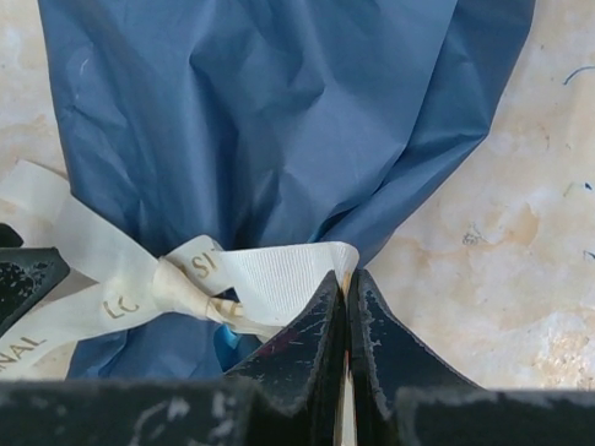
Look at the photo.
> Tell me the distance from the camera to point (390,386).
The camera is separated from point (390,386) by 72 mm.
> distance camera point (497,199)
The estimated depth of point (497,199) from the camera is 256 mm.
> I need to know which is nearer the camera, point (557,90) or point (296,124).
Looking at point (557,90) and point (296,124), what sits nearer the lens is point (296,124).
> How far is point (377,170) located from point (296,124)?
Point (377,170) and point (296,124) sit about 37 mm from each other.
> Point (390,386) to point (497,199), how far?
Between point (390,386) and point (497,199), the distance is 207 mm.
> Do you think point (426,108) or point (59,71) is closer to the camera?
Comparing how far point (426,108) and point (59,71) are from the camera, the nearer is point (426,108).
> If I'm looking through this camera, how far away is point (377,170)?
Looking through the camera, point (377,170) is about 203 mm away.
